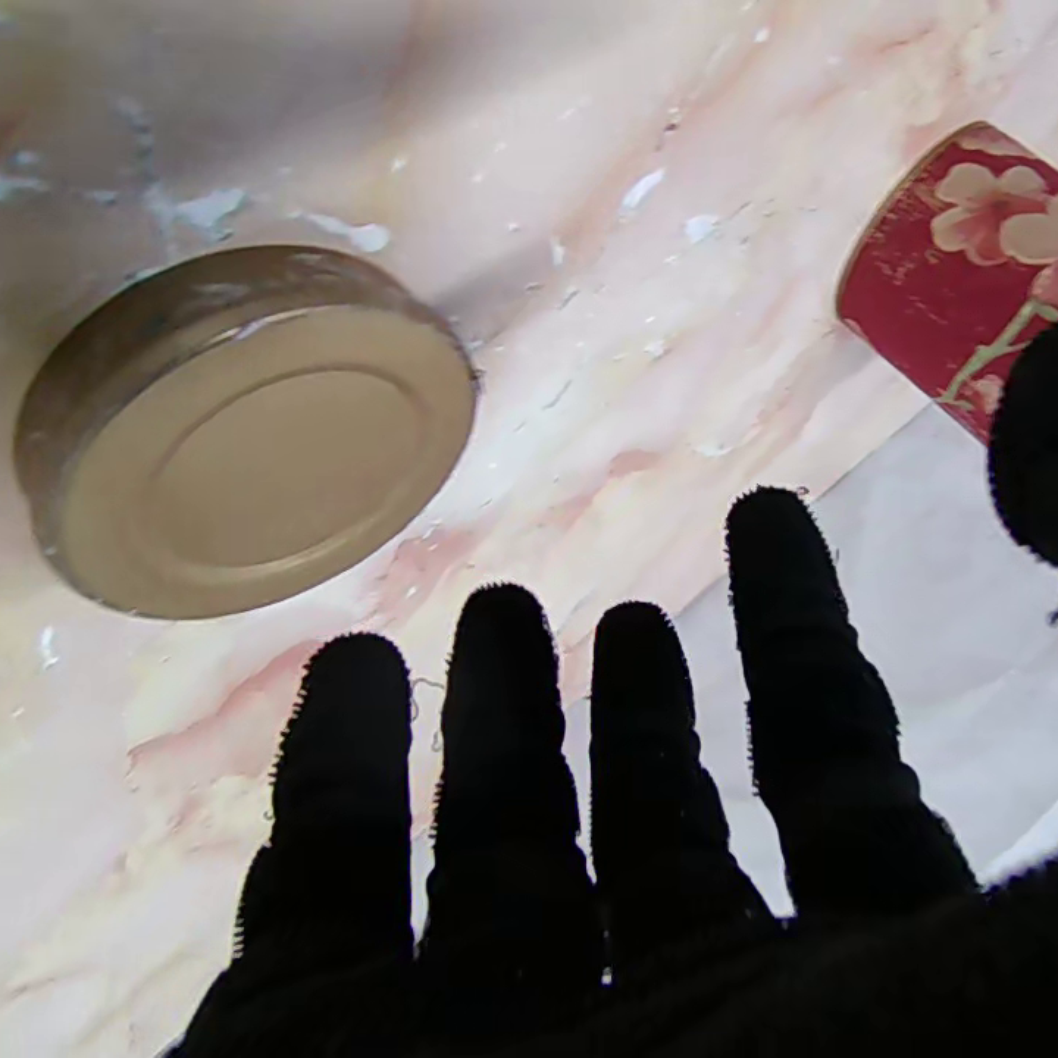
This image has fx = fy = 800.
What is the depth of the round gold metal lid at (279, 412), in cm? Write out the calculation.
Physical span ≈ 8.4 cm
Opposite edges: (33, 514), (456, 340)
Span in pixels = √((456 - 33)² + (514 - 340)²) = 457 px
Depth = focal length · physical span / span in pixels = 800 · 8.4 / 457 = 14.7 cm
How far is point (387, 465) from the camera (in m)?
0.191
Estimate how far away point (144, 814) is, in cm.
26.3
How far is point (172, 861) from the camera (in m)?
0.295
